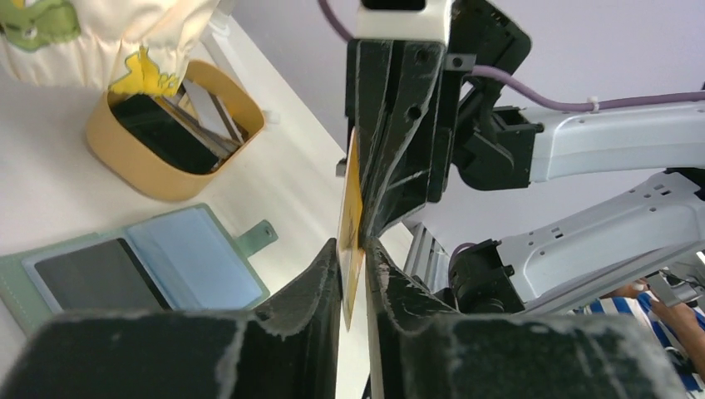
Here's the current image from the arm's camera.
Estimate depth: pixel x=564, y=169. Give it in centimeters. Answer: 32 centimeters
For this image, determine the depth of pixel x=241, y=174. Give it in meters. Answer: 0.40 meters
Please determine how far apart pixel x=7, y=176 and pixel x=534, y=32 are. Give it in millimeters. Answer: 674 millimeters
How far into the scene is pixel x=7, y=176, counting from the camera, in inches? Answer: 9 inches
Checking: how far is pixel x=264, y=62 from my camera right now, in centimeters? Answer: 63 centimeters
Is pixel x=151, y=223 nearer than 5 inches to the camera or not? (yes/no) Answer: no
